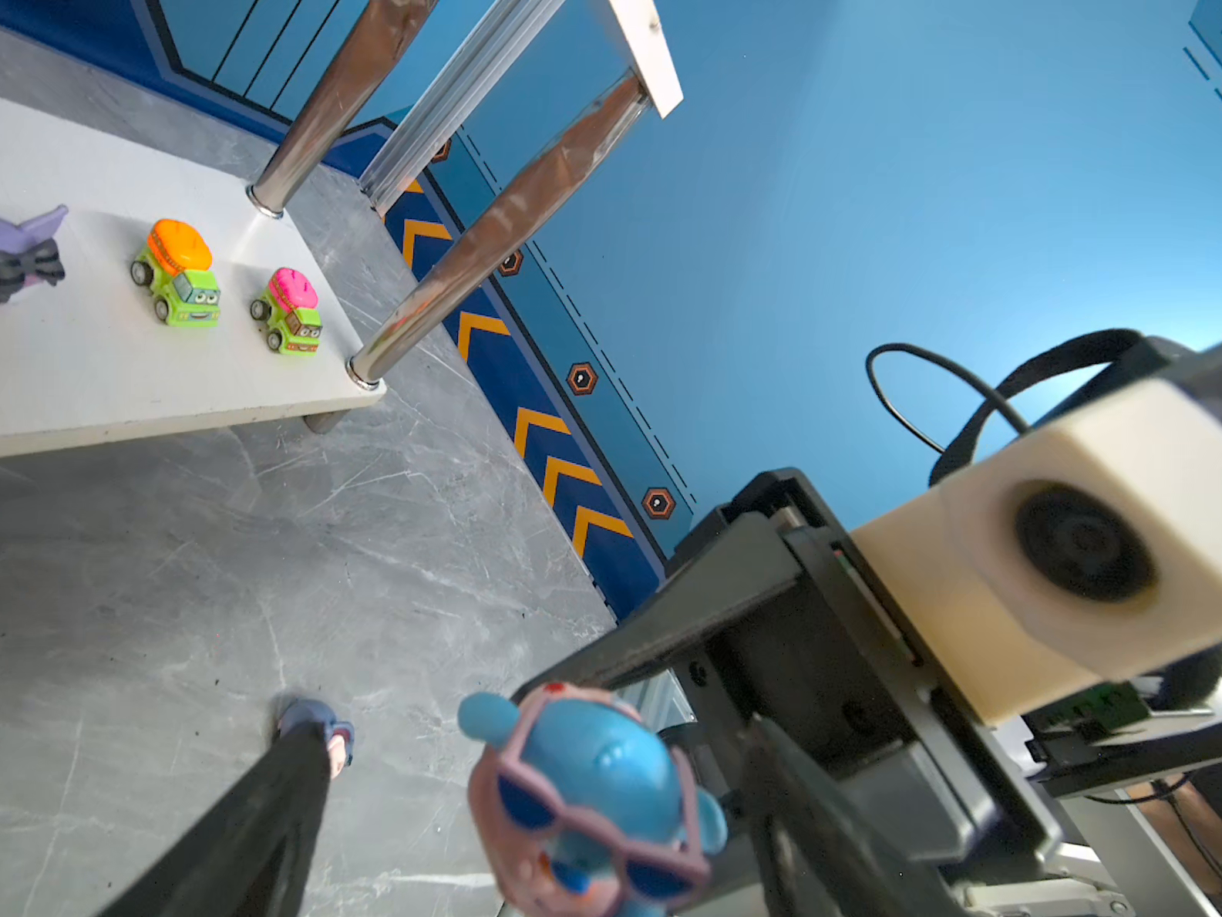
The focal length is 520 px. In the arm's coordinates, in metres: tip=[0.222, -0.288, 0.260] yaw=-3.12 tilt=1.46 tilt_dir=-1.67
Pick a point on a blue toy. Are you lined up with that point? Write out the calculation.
Blue toy: pixel (567, 795)
Going straight down, the gripper lands at: (539, 747)
Offset right in the picture ≈ -0.002 m
Offset up in the picture ≈ -0.011 m
Picture right, in the arm's axes = (cos(yaw), sin(yaw)) = (cos(-3.12), sin(-3.12)) = (-1.000, -0.022)
Picture up, in the arm's axes = (-sin(yaw), cos(yaw)) = (0.022, -1.000)
Move = offset right · picture right + offset up · picture up = -0.002 · (-1.000, -0.022) + (-0.011) · (0.022, -1.000) = (0.002, 0.011) m
Goal = tip + move = (0.222, -0.288) + (0.002, 0.011) = (0.224, -0.277) m
Distance to move = √(0.002² + 0.011²) = 0.011 m
Lined up (within 0.02 m)? 0.011 < 0.02, so yes
